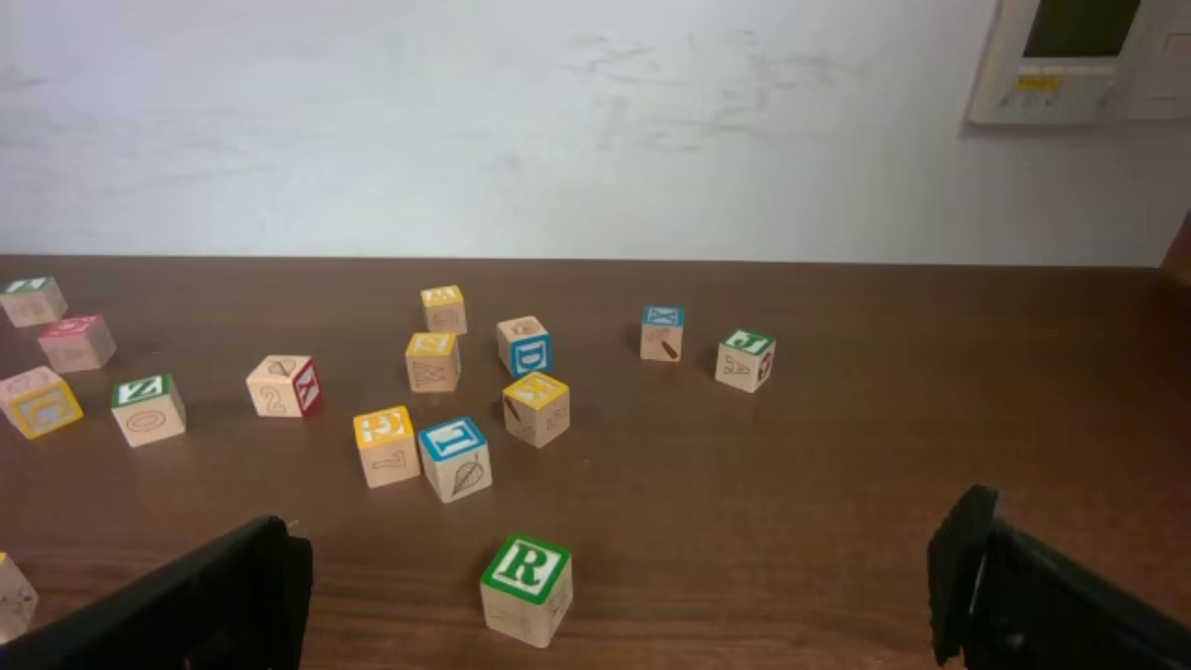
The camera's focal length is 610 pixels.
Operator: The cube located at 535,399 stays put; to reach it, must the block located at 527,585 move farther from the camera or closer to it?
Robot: farther
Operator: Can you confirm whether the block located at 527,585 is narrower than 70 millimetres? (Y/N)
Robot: Y
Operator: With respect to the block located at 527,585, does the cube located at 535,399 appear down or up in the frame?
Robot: up
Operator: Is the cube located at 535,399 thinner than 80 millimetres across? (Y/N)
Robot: Y
